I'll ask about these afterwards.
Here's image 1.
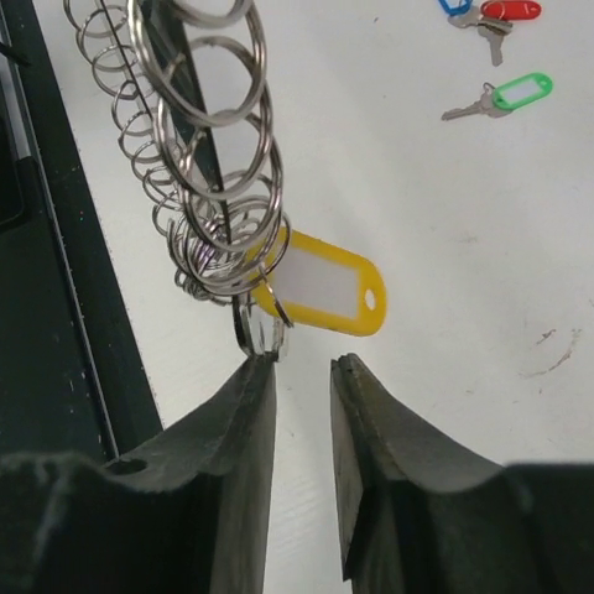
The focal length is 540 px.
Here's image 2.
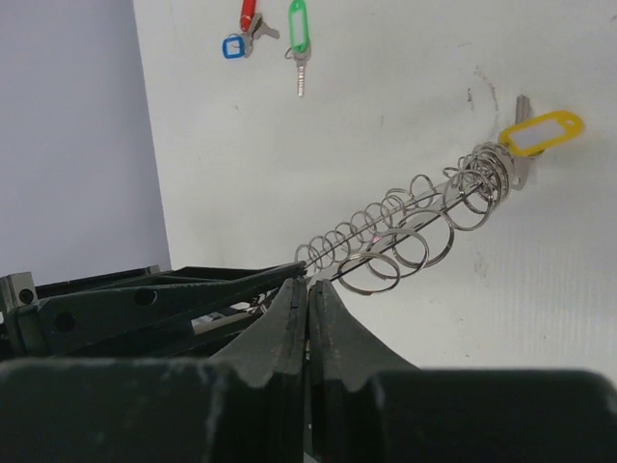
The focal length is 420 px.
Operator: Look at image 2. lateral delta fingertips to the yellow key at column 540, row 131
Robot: Roughly 5.5 inches to the right for the yellow key at column 540, row 131.
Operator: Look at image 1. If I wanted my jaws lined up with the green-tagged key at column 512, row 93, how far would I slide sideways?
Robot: Roughly 6.1 inches to the right.
